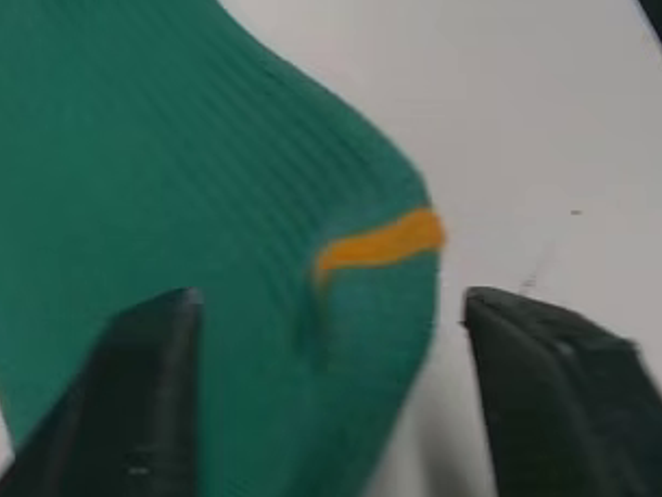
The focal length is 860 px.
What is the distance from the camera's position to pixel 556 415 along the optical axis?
0.075 meters

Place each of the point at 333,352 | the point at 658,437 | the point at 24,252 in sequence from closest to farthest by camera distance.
the point at 658,437 → the point at 333,352 → the point at 24,252

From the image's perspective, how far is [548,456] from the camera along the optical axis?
0.076 meters

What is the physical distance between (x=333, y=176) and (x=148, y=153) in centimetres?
3.6

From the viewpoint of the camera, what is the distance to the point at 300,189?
13.4cm

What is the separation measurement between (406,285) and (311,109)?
0.047 m

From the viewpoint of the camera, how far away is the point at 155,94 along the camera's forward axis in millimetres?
157

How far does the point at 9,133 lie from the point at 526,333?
11.2 cm

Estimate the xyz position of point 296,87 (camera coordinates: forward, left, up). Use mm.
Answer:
(149, 6, 28)

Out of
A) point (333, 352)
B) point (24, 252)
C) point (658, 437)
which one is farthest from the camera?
point (24, 252)

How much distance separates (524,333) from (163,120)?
89 mm

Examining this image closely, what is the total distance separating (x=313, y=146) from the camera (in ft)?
0.456

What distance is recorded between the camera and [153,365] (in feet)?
0.253

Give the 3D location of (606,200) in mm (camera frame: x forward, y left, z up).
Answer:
(159, -50, 9)

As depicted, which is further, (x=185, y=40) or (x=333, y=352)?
(x=185, y=40)

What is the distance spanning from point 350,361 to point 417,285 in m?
0.014

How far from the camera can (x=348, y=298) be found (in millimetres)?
108

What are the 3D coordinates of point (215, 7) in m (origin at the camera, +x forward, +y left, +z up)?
(0.173, 0.024, 0.049)

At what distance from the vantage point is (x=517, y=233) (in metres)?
0.153

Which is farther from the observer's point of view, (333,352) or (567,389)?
(333,352)

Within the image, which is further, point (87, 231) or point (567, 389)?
point (87, 231)

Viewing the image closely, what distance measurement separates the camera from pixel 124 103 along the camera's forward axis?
157 millimetres
